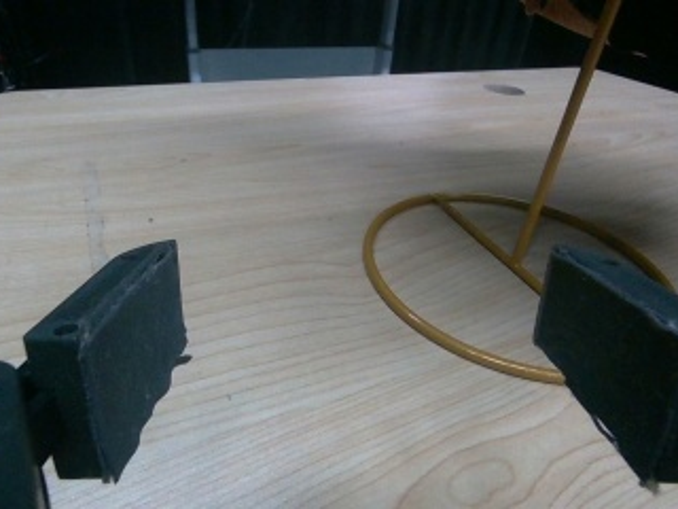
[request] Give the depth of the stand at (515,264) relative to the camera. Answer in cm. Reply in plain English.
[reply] Approximately 25.6 cm.
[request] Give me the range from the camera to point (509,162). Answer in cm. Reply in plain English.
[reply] Roughly 38.5 cm.
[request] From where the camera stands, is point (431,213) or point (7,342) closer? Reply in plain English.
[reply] That's point (7,342).
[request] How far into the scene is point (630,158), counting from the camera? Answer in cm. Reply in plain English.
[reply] About 41.7 cm.
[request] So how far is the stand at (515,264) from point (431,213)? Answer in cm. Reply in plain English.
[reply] Just about 6.8 cm.
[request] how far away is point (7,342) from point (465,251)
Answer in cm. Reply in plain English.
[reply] Roughly 22.8 cm.
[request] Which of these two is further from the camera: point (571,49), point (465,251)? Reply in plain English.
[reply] Point (571,49), I'd say.
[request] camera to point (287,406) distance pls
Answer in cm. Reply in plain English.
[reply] About 16.8 cm.
